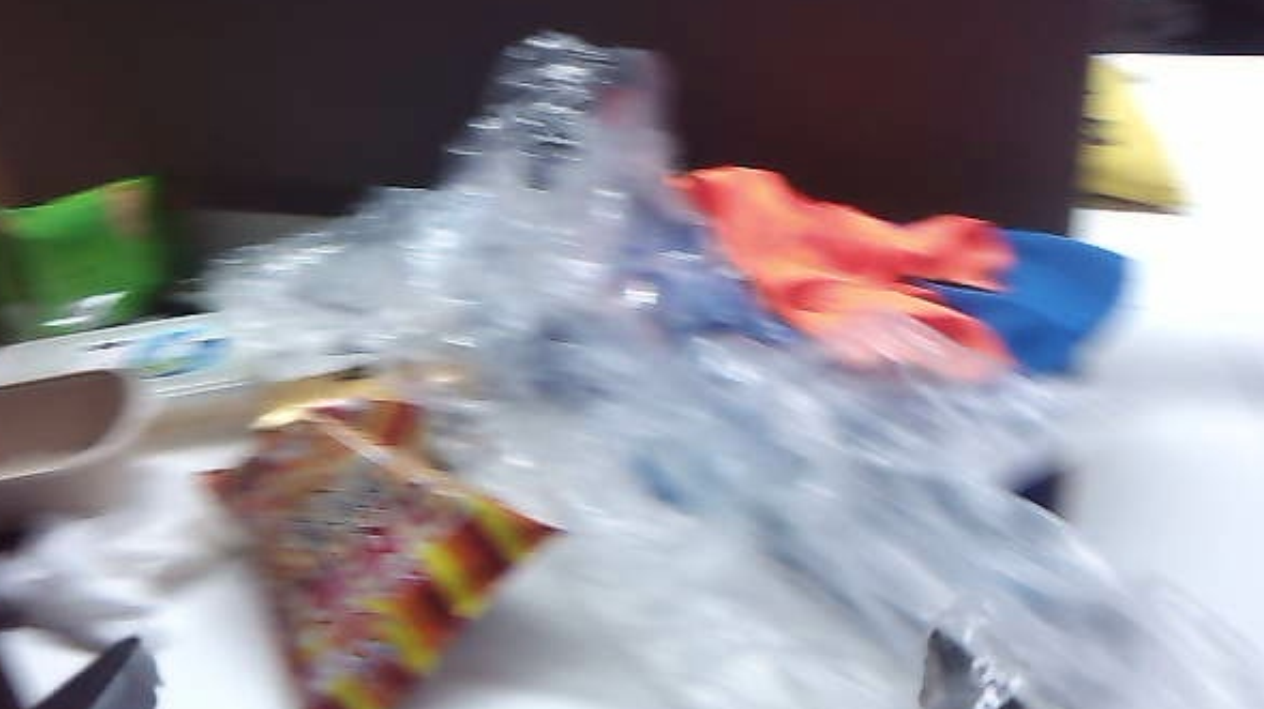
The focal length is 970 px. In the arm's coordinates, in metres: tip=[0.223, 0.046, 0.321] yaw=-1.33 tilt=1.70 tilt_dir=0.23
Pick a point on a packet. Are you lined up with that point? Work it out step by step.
Packet: at (373, 570)
Where the gripper would land, going straight down: below the picture
Offset right in the picture ≈ -0.132 m
Offset up in the picture ≈ 0.292 m
Picture right, in the arm's axes = (cos(yaw), sin(yaw)) = (cos(-1.33), sin(-1.33)) = (0.238, -0.971)
Picture up, in the arm's axes = (-sin(yaw), cos(yaw)) = (0.971, 0.238)
Move = offset right × picture right + offset up × picture up = -0.132 × (0.238, -0.971) + 0.292 × (0.971, 0.238) = (0.252, 0.198) m
Target = tip + move = (0.223, 0.046) + (0.252, 0.198) = (0.475, 0.244) m
Distance to move = √(0.252² + 0.198²) = 0.320 m
Lined up (within 0.02 m)? 0.320 ≥ 0.02, so no
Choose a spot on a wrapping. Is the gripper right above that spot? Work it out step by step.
Wrapping: at (641, 328)
Where the gripper would land, going straight down: below the picture
Offset right in the picture ≈ 0.000 m
Offset up in the picture ≈ 0.347 m
Picture right, in the arm's axes = (cos(yaw), sin(yaw)) = (cos(-1.33), sin(-1.33)) = (0.238, -0.971)
Picture up, in the arm's axes = (-sin(yaw), cos(yaw)) = (0.971, 0.238)
Move = offset right × picture right + offset up × picture up = 0.000 × (0.238, -0.971) + 0.347 × (0.971, 0.238) = (0.337, 0.083) m
Target = tip + move = (0.223, 0.046) + (0.337, 0.083) = (0.560, 0.129) m
Distance to move = √(0.337² + 0.083²) = 0.347 m
Lined up (within 0.02 m)? 0.347 ≥ 0.02, so no
